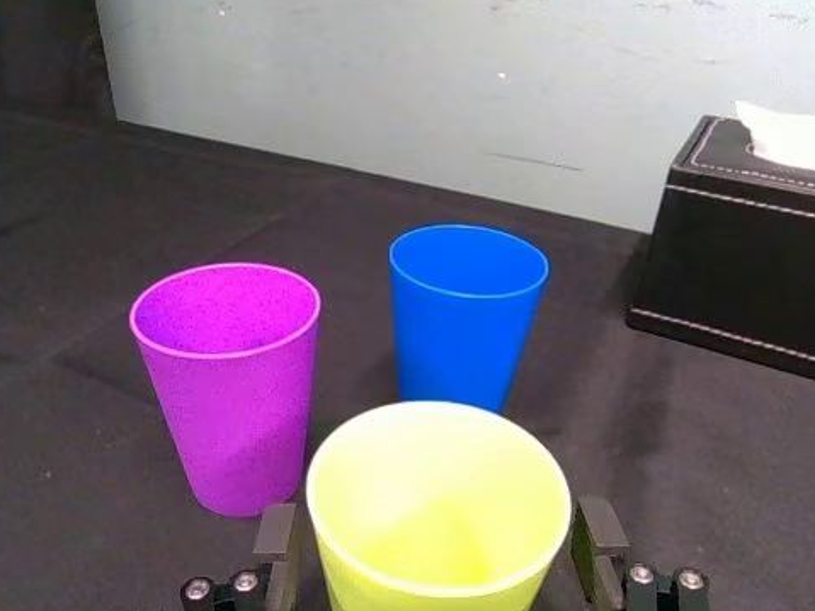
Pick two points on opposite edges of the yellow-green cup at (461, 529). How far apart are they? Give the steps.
Actual size ≈ 6.1 cm
Edges: (317, 544), (570, 519)
Size in pixels = √((570 − 317)² + (544 − 519)²) = 254 px
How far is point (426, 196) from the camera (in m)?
0.541
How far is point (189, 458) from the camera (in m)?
0.242
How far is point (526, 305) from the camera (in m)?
0.249
